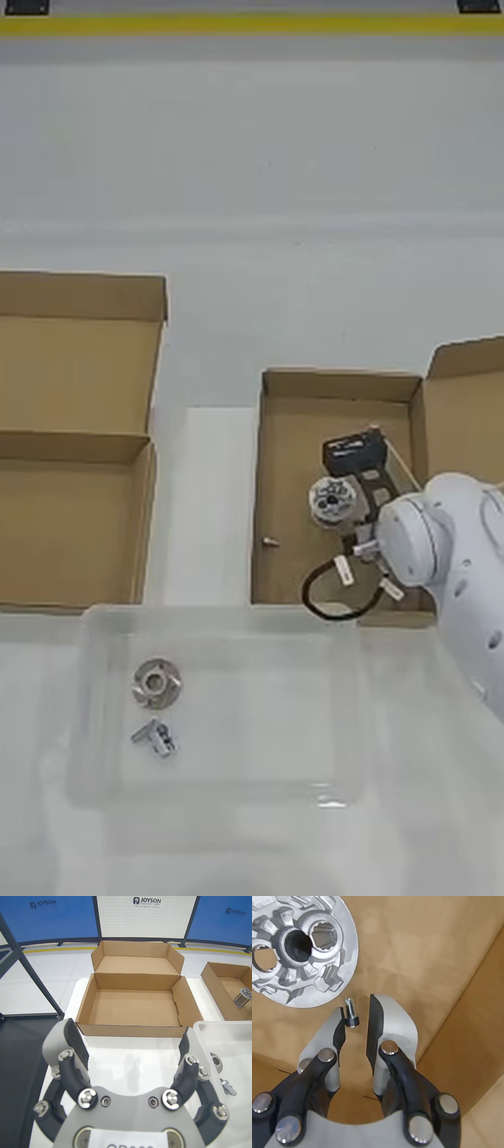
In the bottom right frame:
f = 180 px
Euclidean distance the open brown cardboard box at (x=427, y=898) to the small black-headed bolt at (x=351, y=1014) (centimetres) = 9
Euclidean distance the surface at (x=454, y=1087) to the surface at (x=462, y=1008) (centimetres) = 6
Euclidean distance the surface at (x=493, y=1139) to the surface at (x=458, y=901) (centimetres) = 15
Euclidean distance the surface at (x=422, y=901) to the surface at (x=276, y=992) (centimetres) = 11
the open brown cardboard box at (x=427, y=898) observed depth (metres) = 0.11
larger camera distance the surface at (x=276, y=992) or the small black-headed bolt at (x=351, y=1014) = small black-headed bolt at (x=351, y=1014)
